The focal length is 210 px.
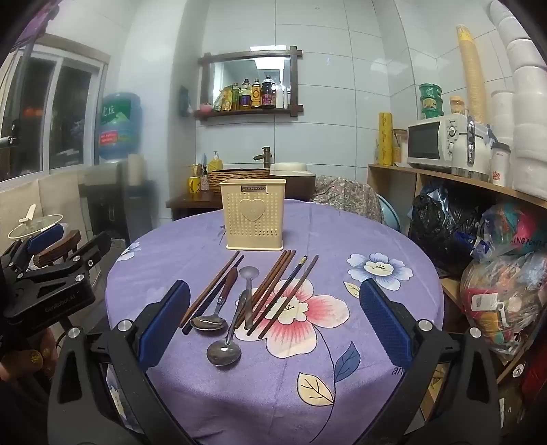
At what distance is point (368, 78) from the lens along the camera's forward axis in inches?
47.76

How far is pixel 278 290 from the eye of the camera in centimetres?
33.1

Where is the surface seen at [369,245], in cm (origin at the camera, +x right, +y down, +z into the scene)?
(23.8, 6.2, 48.7)

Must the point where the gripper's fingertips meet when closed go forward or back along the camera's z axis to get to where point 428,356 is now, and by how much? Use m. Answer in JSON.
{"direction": "back", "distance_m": 0.084}

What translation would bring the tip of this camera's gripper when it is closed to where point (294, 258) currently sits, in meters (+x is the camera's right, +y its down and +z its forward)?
(0.042, 0.044, 0.309)

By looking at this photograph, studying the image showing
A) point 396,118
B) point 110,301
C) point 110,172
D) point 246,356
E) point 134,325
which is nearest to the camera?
point 134,325

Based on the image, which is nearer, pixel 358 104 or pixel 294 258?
pixel 294 258

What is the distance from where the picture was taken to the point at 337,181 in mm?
1021

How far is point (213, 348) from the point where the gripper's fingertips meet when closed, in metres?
0.136

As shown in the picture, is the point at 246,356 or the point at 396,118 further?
the point at 396,118

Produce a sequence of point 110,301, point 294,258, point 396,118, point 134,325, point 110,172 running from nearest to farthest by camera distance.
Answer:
point 134,325
point 110,301
point 294,258
point 110,172
point 396,118

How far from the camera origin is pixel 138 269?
0.365m

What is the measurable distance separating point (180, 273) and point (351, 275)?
0.326 meters

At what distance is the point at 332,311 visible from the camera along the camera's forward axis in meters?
0.275

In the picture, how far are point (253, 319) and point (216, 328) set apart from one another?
0.177 ft

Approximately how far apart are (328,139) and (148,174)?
4.017 ft

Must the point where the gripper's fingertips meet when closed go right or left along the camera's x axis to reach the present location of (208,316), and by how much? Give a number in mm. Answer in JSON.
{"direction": "left", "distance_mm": 89}

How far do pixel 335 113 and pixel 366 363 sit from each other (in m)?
1.511

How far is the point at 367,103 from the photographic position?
1277 mm

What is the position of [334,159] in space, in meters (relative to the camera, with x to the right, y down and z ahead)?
(0.436, -0.443, 1.420)

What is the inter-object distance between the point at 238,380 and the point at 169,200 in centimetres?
115.6

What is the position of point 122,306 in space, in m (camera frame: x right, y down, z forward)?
(-0.244, 0.137, 0.253)

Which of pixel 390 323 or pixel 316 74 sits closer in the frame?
pixel 390 323

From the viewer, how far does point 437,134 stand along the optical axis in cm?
69.6

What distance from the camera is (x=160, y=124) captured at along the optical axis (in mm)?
1015

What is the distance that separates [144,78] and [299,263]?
1413 millimetres

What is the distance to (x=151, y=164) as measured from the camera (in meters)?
1.083
